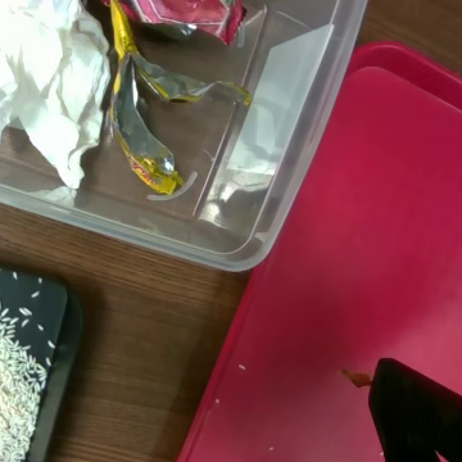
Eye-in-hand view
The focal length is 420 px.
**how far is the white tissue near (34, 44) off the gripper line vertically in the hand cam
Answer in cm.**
up by 6.5 centimeters

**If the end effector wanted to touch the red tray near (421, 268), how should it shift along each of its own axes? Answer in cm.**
right by 20.4 centimeters / down by 10.3 centimeters / forward by 22.0 centimeters

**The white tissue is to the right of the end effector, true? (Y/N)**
N

